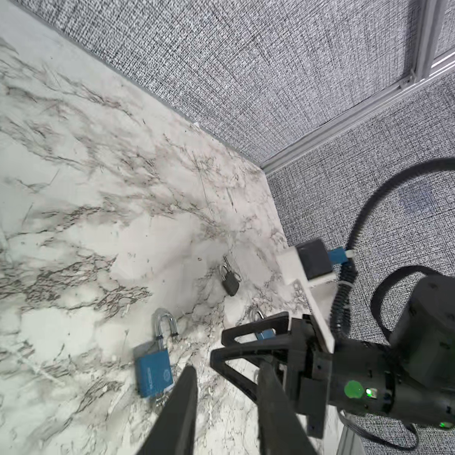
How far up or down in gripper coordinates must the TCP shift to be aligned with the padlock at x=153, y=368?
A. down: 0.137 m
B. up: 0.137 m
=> A
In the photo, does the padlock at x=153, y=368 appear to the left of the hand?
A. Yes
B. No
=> A
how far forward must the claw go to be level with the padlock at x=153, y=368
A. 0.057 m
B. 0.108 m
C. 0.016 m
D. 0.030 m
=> B
